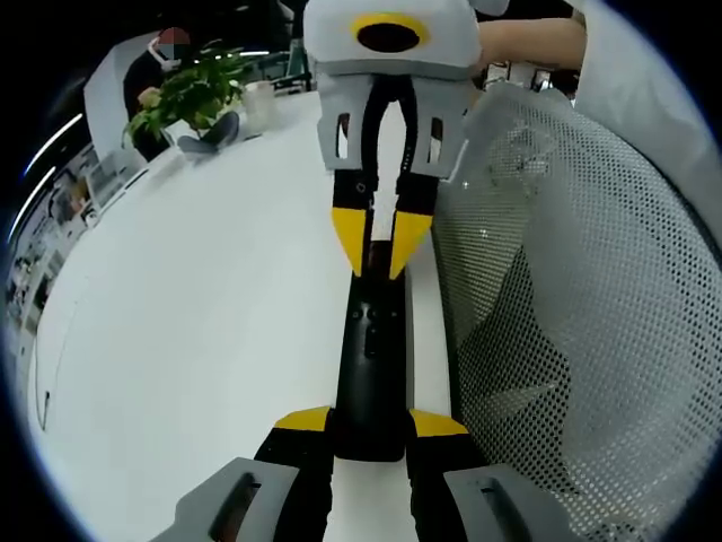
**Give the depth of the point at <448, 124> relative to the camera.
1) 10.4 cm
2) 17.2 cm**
1

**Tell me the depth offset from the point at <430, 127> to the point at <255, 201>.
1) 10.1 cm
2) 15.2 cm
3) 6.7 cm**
2

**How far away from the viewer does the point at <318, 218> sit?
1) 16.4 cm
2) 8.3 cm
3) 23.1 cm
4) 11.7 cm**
3

